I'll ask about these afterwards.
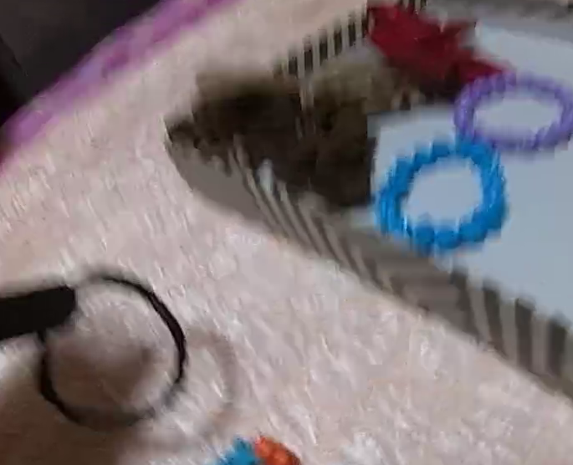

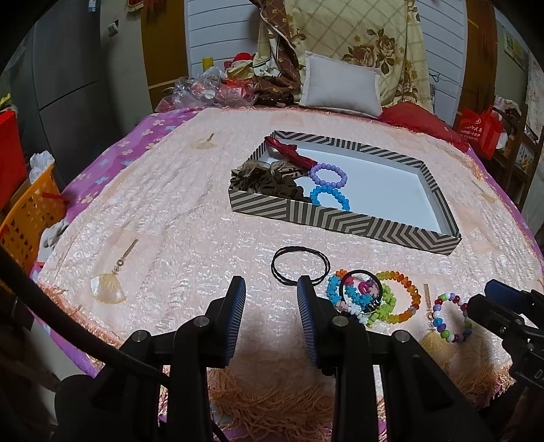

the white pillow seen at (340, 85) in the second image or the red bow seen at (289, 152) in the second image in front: red bow
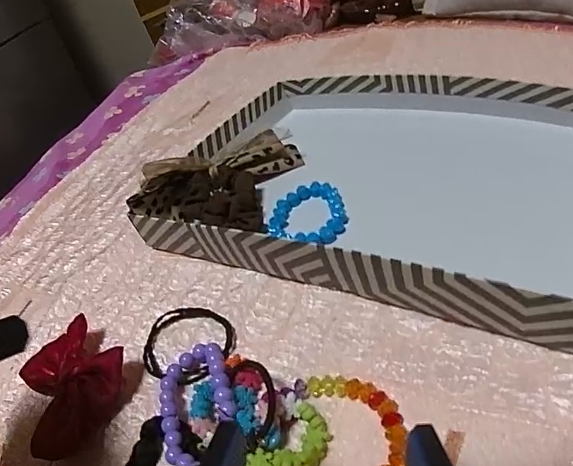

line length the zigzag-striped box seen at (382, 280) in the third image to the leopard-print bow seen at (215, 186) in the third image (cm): 18.0
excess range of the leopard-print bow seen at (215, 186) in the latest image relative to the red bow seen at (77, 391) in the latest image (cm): 11.5
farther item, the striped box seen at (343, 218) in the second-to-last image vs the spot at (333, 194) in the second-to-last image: spot at (333, 194) in the second-to-last image
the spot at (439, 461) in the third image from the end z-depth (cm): 13.0
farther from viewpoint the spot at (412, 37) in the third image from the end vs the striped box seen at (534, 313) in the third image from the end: spot at (412, 37) in the third image from the end
